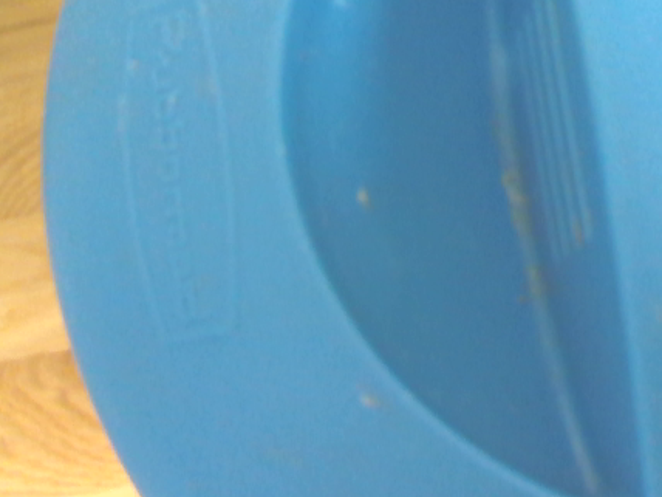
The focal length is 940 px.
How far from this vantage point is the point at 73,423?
0.330m

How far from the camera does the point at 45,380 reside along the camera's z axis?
13.12 inches

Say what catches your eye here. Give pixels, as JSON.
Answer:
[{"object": "blue lid", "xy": [469, 265]}]

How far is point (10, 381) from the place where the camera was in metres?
0.333

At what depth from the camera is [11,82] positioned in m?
0.357

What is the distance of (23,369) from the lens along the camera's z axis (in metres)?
0.334

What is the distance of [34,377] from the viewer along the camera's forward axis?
33.3 cm

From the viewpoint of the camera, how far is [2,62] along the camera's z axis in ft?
1.177
